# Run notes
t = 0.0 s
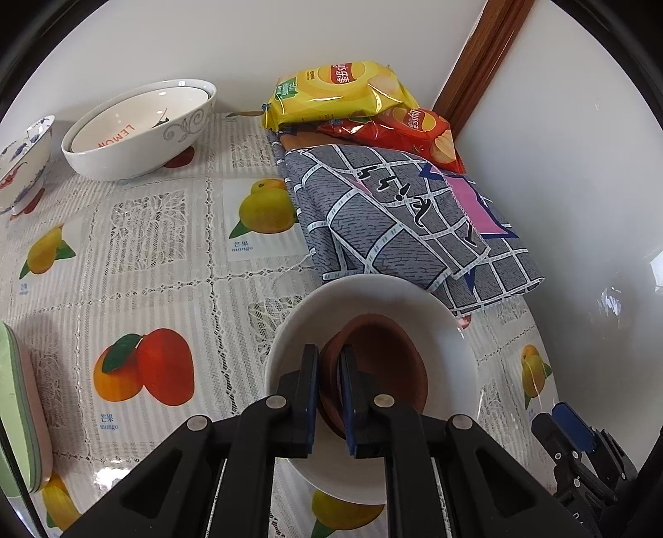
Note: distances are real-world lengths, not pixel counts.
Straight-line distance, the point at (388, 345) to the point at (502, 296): 172 mm.
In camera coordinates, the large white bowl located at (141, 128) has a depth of 224 mm.
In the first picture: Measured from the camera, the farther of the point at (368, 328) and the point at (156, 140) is the point at (156, 140).
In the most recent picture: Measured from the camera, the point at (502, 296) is 218 mm away.
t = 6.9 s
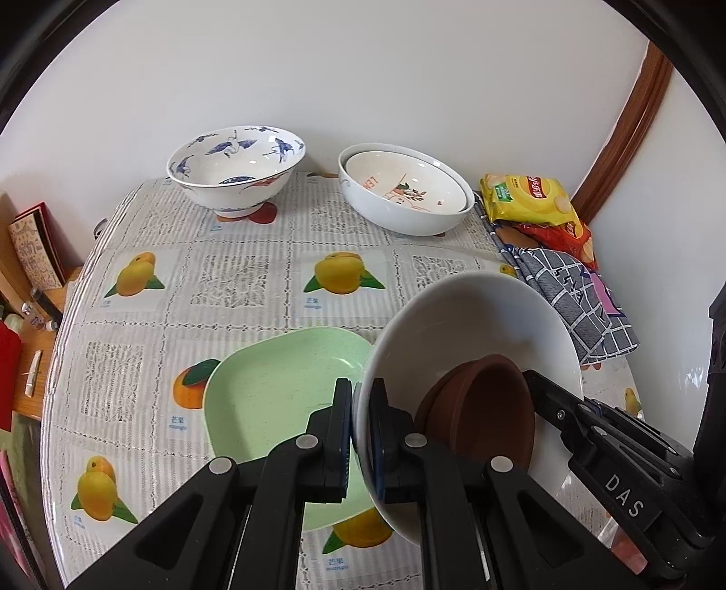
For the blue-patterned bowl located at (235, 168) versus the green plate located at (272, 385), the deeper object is the blue-patterned bowl.
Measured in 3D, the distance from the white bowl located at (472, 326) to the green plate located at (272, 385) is 159 mm.
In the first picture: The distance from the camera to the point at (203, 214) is 200 mm.
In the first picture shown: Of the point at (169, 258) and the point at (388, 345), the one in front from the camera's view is the point at (388, 345).
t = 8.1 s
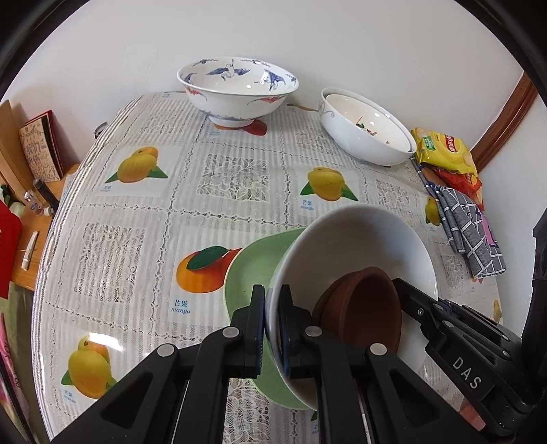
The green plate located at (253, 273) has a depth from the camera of 161 mm.
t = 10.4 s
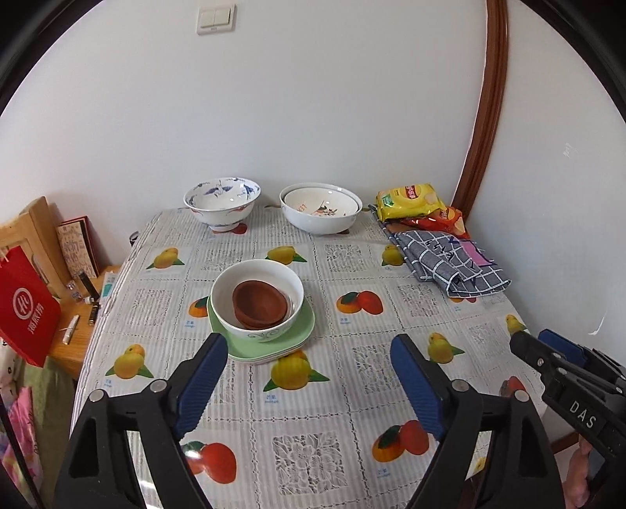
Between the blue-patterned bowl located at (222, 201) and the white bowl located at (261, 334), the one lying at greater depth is the blue-patterned bowl.
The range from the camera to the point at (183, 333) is 325 mm.
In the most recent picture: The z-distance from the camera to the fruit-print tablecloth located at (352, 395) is 285 mm.
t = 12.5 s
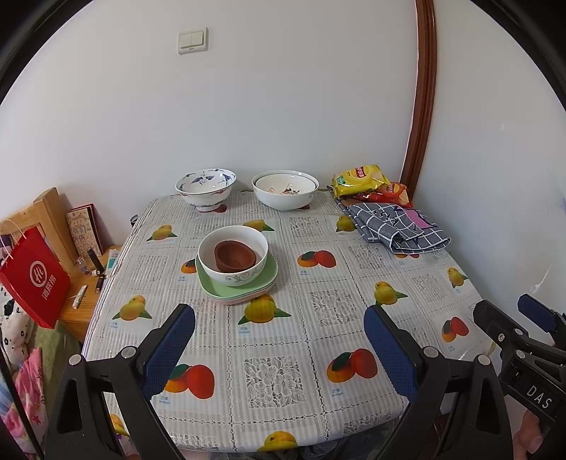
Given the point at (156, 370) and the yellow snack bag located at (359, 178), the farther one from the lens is the yellow snack bag located at (359, 178).
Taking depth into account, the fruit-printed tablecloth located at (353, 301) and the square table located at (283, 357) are 171 mm apart.
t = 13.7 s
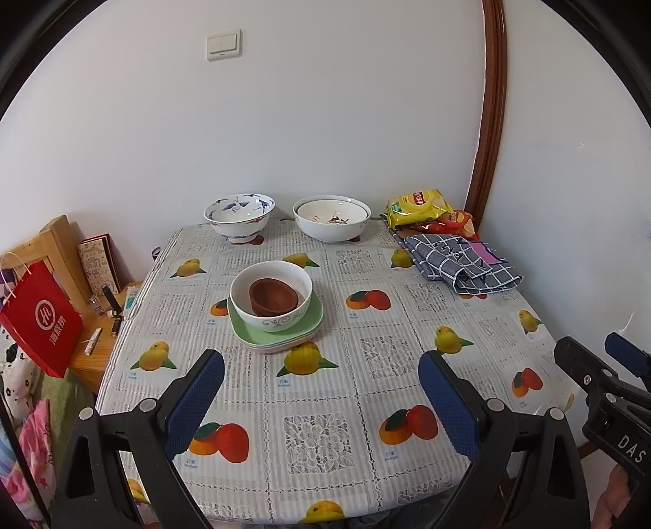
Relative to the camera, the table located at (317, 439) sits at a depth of 262 mm.
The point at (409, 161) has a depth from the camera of 665 mm.
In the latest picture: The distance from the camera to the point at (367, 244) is 614 mm.
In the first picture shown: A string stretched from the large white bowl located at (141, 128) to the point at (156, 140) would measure 146 mm.
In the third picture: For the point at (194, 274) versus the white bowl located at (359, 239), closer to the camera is the white bowl located at (359, 239).
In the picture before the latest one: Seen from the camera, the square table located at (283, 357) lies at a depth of 294 mm.
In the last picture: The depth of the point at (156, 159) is 534 mm.
